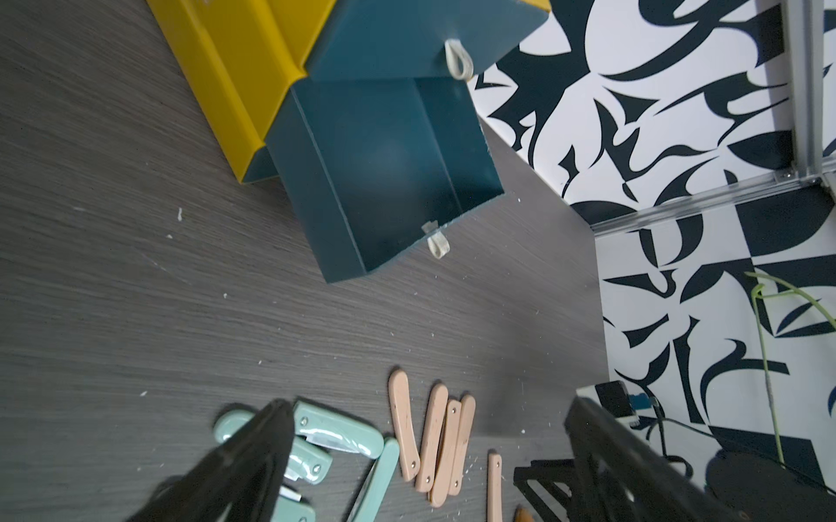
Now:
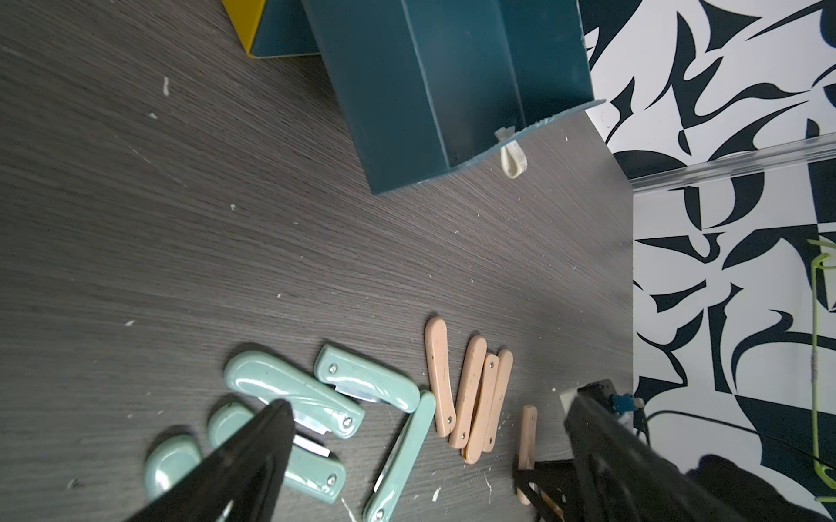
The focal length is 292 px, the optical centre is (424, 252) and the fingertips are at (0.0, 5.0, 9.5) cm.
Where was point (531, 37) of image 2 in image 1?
[455, 148]
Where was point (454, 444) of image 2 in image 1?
[419, 488]
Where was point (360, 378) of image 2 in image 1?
[328, 429]
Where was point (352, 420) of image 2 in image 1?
[321, 467]
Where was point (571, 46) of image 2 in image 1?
[482, 154]
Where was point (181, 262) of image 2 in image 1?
[184, 342]
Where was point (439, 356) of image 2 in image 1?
[401, 405]
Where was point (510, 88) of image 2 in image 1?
[445, 181]
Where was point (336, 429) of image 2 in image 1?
[307, 476]
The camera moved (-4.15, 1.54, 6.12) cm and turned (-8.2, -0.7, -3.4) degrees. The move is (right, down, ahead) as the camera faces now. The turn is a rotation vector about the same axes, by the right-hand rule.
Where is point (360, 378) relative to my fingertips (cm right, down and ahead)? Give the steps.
In image 1: (328, 429)
Lens distortion: small
Corrected for the turn = (328, 429) rotated by (8.2, 0.7, 3.4) degrees = (330, 370)
Shift in x = 330 − 360 = -30 px
Pixels from centre = 330 − 424 = -94 px
Depth = (focal length × move right − pixels from centre × move ahead) ÷ shift = (292 × (-4.15) − (-94) × 6.12) ÷ (-30) = (-1211.8 − (-575.28)) ÷ (-30) = -636.52 ÷ (-30) = 21.2 cm
Right of the camera ≈ -4.6 cm
Down from the camera ≈ 8.6 cm
From the fingertips = (right, down, depth) − fingertips = (-4.6, 8.6, 21.2) − (0.0, 5.0, 9.5) = (-4.6, 3.6, 11.7) cm
Between the fingers? no
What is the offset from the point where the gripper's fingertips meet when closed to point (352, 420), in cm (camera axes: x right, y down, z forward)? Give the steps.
In image 1: (321, 467)
Lens distortion: small
Corrected for the turn = (321, 467) rotated by (8.2, 0.7, 3.4) degrees = (323, 402)
Shift in x = 323 − 352 = -29 px
Pixels from centre = 323 − 424 = -101 px
Depth = (focal length × move right − pixels from centre × move ahead) ÷ shift = (292 × (-4.15) − (-101) × 6.12) ÷ (-29) = (-1211.8 − (-618.12)) ÷ (-29) = -593.68 ÷ (-29) = 20.5 cm
Right of the camera ≈ -5.1 cm
Down from the camera ≈ 11.1 cm
From the fingertips = (right, down, depth) − fingertips = (-5.1, 11.1, 20.5) − (0.0, 5.0, 9.5) = (-5.1, 6.1, 11.0) cm
Between the fingers? no
